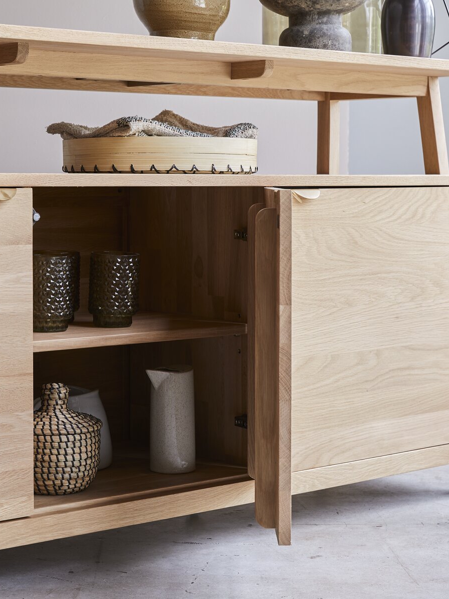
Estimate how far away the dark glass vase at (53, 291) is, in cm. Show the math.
Opposite edges: (56, 250), (56, 332)
Actual size ≈ 13.7 cm
Apparent size = 332 - 250 = 82 px
Focal length ≈ 1790 px
Distance = focal length * actual size / apparent size = 1790 * 13.7 / 82 = 299.1 cm
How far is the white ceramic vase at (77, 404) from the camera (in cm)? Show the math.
Opposite edges: (35, 398), (109, 466)
Actual size ≈ 18.1 cm
Apparent size = sqrt((109 - 35)^2 + (466 - 398)^2) = 100 px
Distance = focal length * actual size / apparent size = 1790 * 18.1 / 100 = 324.0 cm
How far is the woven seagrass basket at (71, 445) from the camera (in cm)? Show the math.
Opposite edges: (61, 383), (61, 495)
Actual size ≈ 18.9 cm
Apparent size = 495 - 383 = 112 px
Distance = focal length * actual size / apparent size = 1790 * 18.9 / 112 = 302.1 cm
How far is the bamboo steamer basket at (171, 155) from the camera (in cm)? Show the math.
Opposite edges: (62, 155), (257, 155)
Actual size ≈ 32.9 cm
Apparent size = 257 - 62 = 195 px
Distance = focal length * actual size / apparent size = 1790 * 32.9 / 195 = 302.0 cm
